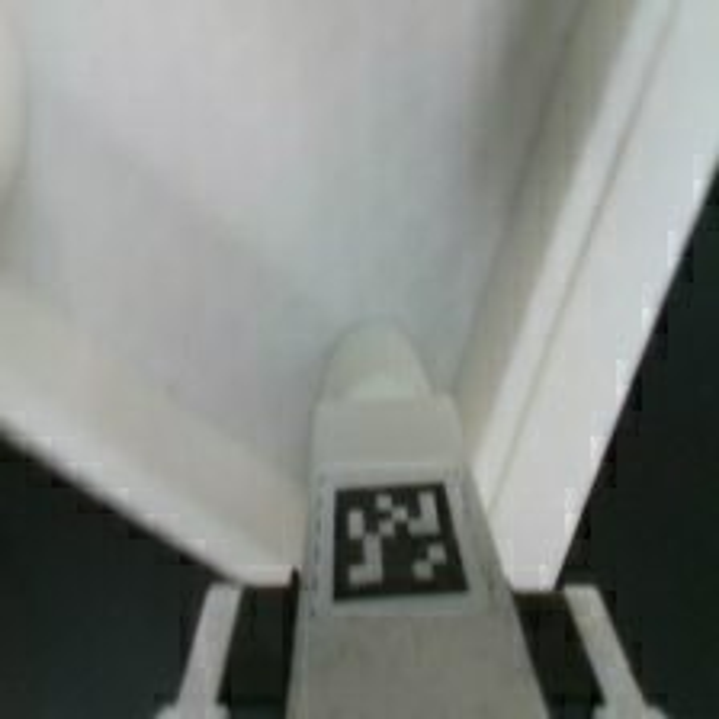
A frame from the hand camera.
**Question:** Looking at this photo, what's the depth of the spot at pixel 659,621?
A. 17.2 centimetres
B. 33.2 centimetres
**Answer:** A

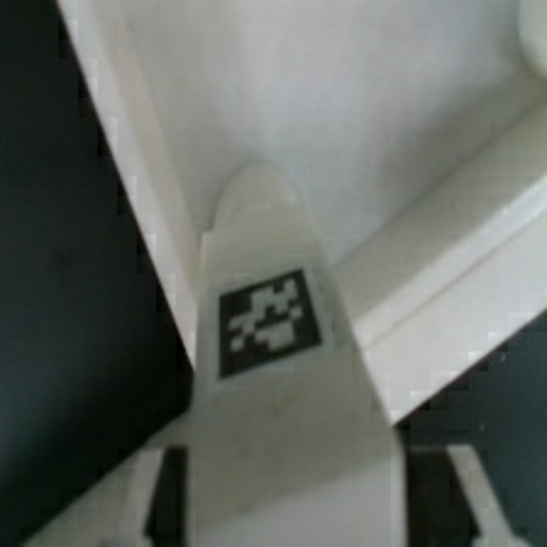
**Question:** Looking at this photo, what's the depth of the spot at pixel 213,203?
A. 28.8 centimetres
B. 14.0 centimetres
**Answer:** B

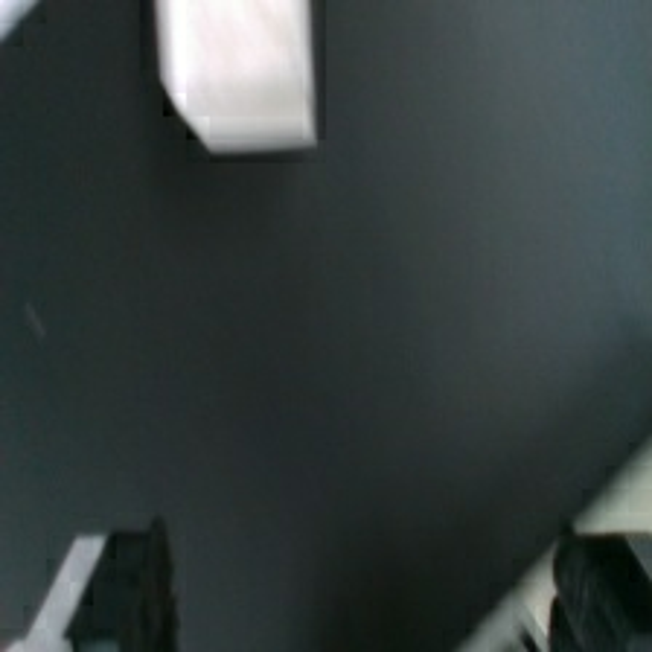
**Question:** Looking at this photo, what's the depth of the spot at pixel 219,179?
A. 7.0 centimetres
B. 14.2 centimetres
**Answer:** B

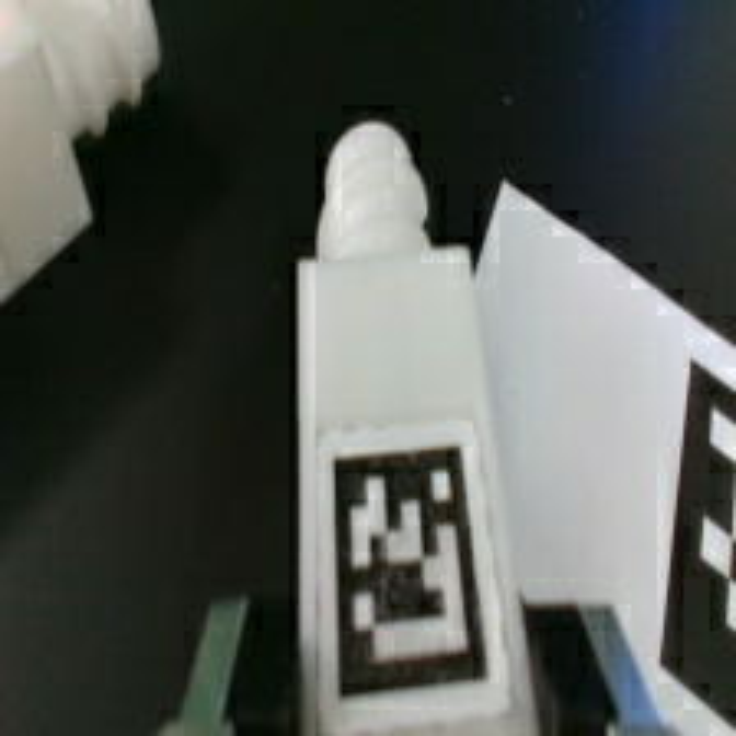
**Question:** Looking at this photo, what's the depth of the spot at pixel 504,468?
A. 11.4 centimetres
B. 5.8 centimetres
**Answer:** A

